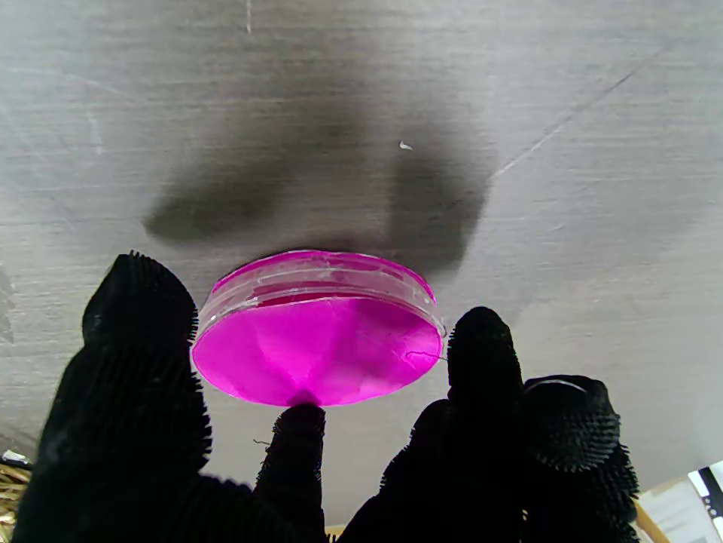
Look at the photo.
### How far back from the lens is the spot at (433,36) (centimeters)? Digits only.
8.3

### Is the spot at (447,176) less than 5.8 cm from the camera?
Nope

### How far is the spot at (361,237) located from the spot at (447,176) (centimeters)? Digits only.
3.2

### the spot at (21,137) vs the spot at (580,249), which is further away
spot at (580,249)

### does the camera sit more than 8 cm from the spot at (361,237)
Yep

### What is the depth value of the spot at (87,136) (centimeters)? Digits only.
9.3

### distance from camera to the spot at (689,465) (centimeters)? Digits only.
49.9

